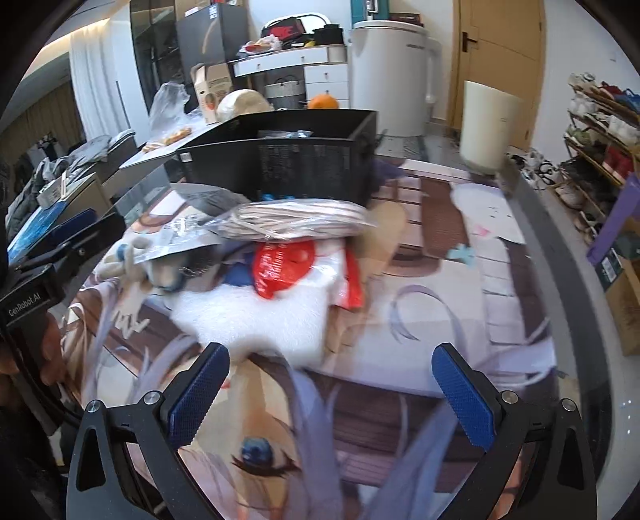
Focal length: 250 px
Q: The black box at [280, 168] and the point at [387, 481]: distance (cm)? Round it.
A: 21 cm
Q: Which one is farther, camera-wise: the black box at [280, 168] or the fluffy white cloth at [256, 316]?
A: The black box
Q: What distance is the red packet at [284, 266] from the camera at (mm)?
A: 141 mm
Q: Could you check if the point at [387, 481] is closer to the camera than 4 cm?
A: Nope
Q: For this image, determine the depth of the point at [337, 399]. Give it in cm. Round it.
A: 11 cm
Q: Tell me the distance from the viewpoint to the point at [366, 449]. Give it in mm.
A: 94 mm
